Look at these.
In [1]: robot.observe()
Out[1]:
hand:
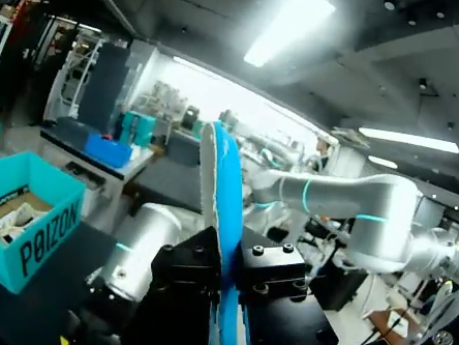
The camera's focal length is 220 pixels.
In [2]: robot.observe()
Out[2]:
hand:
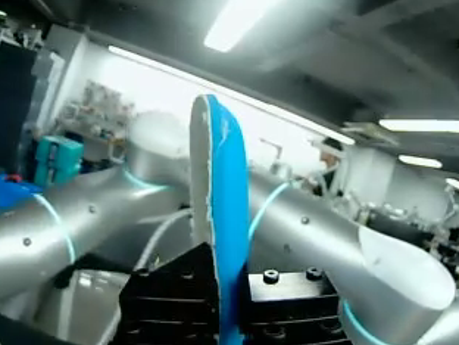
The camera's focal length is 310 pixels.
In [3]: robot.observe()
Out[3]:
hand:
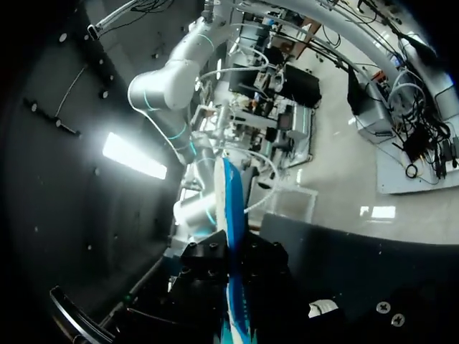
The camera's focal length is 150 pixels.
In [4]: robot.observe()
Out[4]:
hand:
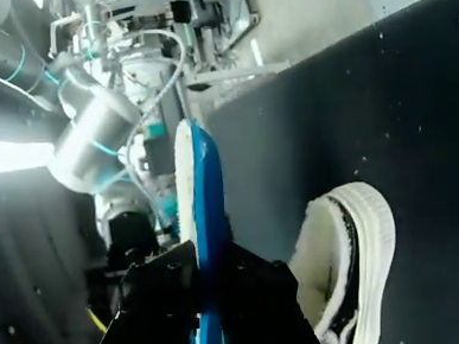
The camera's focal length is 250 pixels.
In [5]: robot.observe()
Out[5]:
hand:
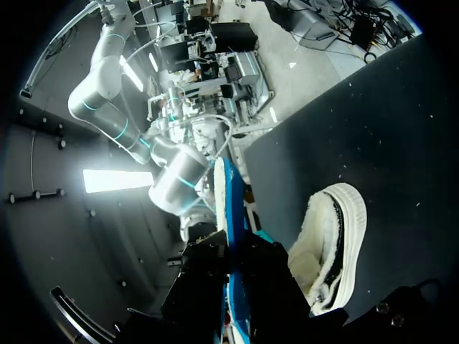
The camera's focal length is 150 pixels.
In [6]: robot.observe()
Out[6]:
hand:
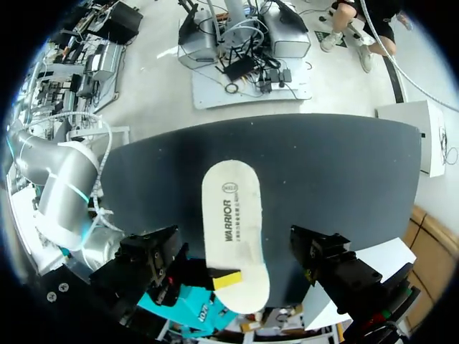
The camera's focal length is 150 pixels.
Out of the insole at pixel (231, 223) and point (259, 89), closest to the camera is the insole at pixel (231, 223).
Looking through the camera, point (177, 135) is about one foot away.
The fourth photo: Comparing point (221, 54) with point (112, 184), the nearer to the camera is point (112, 184).
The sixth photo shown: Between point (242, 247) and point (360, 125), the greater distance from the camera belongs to point (360, 125).
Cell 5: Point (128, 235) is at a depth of eight feet.
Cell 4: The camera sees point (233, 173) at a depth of two feet.
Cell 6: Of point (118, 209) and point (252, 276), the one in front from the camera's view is point (252, 276).
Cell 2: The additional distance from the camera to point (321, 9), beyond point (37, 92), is five feet.
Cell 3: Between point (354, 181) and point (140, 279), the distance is seventeen feet.
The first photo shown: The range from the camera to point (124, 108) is six feet.
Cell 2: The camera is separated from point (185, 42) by nineteen feet.
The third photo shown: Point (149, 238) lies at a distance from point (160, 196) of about six feet.
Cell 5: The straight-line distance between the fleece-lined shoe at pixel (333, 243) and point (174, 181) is one foot.
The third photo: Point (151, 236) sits seventeen feet from the camera.
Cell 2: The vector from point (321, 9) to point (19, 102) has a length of ten feet.
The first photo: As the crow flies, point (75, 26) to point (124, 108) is twelve feet.
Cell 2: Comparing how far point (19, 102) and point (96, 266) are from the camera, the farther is point (19, 102).
